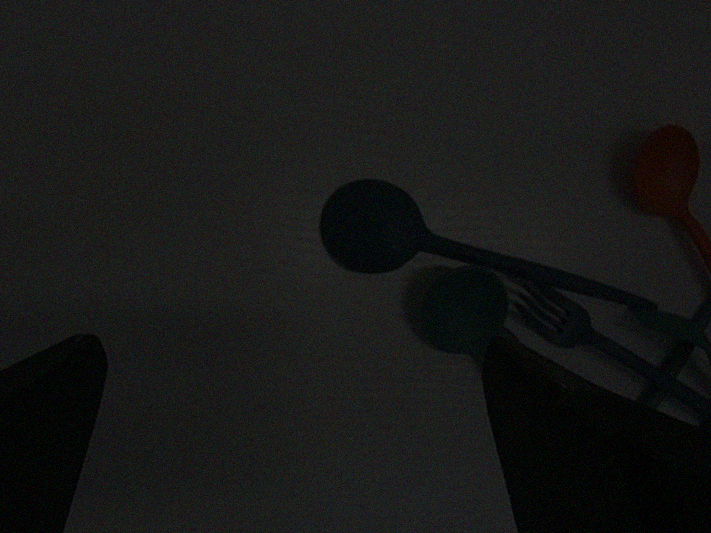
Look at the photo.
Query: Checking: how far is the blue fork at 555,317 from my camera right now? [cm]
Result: 31.0
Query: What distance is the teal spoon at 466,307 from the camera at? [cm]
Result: 28.8
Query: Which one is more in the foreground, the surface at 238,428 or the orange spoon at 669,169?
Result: surface at 238,428
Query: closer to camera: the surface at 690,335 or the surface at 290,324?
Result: surface at 290,324
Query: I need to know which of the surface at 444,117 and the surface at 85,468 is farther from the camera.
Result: surface at 444,117
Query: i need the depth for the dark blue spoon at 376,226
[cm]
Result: 27.9
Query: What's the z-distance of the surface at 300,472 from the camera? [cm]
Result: 27.9
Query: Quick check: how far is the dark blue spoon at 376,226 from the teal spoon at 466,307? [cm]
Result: 5.5
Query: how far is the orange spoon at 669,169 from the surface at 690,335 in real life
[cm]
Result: 8.4
